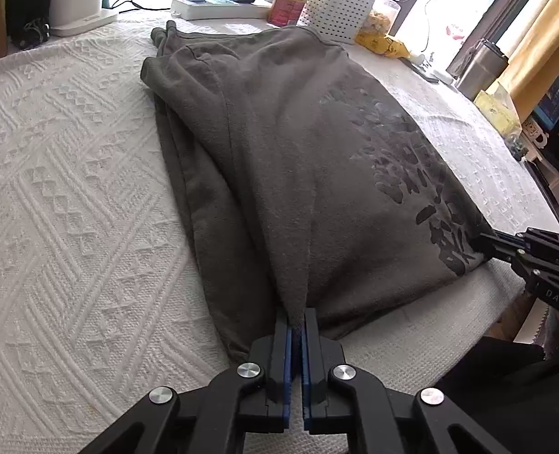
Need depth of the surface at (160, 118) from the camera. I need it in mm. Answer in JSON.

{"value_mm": 181}

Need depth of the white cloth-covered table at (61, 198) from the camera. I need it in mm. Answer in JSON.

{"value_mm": 125}

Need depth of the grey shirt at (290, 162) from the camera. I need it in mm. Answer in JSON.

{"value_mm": 161}

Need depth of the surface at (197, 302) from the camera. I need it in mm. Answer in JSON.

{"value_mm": 124}

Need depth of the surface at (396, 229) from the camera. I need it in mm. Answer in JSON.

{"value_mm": 170}

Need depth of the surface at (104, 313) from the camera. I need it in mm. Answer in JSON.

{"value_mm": 105}

